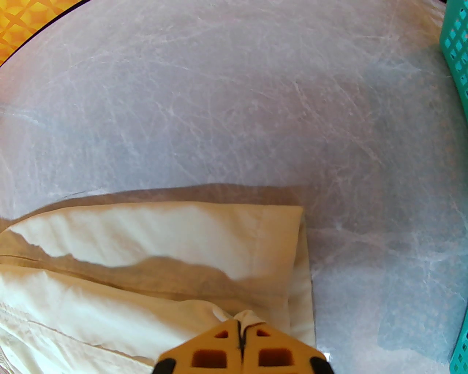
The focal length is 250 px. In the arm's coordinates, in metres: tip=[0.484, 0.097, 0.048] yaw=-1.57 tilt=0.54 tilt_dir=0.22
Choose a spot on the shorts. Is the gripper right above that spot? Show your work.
Shorts: pixel (146, 233)
Spot straight below the gripper: (247, 296)
Error right in the image: about -0.058 m
Error up in the image: about 0.032 m
Image right, in the arm's axes = (cos(yaw), sin(yaw)) = (cos(-1.57), sin(-1.57)) = (0.001, -1.000)
Image up, in the arm's axes = (-sin(yaw), cos(yaw)) = (1.000, 0.001)
Move = error right * image right + error up * image up = -0.058 * (0.001, -1.000) + 0.032 * (1.000, 0.001) = (0.032, 0.058) m
New position = tip + move = (0.484, 0.097) + (0.032, 0.058) = (0.516, 0.155) m
Distance to move = sqrt(0.032^2 + 0.058^2) = 0.066 m
Lined up (within 0.02 m)? 0.066 >= 0.02, so no
